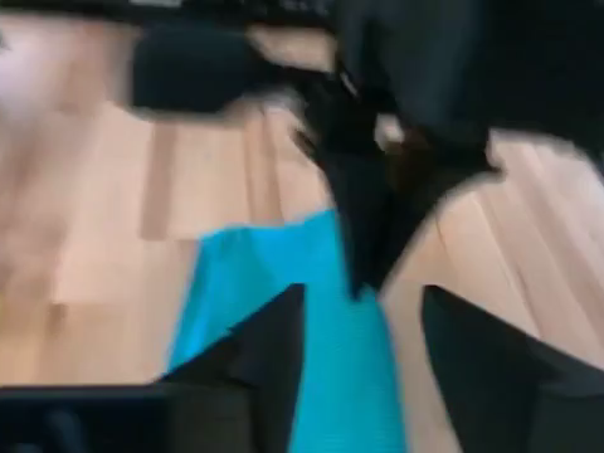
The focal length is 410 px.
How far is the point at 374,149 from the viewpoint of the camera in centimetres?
14.3

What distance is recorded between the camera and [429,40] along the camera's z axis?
98 millimetres

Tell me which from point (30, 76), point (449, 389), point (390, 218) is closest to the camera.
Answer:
point (449, 389)

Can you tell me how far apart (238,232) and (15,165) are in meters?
0.173

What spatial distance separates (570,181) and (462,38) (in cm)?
35.0

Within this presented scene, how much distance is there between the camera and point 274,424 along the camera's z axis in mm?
72

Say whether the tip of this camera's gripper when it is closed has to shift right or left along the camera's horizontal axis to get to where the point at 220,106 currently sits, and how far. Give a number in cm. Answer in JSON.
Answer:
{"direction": "left", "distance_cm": 4.2}

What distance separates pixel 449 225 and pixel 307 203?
0.375ft

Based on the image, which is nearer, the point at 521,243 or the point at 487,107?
the point at 487,107

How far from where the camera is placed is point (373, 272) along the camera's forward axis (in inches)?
6.94

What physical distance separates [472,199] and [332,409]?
0.689 feet

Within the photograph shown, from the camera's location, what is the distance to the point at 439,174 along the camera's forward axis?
0.478 feet

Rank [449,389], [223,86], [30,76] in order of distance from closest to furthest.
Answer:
1. [449,389]
2. [223,86]
3. [30,76]

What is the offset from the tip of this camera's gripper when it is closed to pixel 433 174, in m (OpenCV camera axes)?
(0.031, -0.039, 0.038)

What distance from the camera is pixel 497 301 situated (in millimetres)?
280

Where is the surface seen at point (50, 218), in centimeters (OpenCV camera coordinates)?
(-17.0, -0.6, 28.6)

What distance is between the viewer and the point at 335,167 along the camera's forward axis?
146 mm

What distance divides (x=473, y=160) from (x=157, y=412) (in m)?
0.140

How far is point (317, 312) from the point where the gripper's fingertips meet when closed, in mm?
155

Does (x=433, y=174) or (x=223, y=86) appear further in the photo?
(x=433, y=174)

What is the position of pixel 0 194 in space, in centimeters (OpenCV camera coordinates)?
(-20.8, -2.2, 29.3)

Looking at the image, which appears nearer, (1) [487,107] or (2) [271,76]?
(1) [487,107]

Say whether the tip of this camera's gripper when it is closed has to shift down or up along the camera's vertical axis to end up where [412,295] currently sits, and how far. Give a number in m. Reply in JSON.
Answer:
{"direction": "down", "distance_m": 0.027}

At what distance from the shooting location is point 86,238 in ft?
0.915

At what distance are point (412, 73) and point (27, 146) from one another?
0.321 m

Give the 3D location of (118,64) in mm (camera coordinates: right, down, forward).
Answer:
(-171, -152, 393)

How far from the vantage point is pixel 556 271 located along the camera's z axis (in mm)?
300
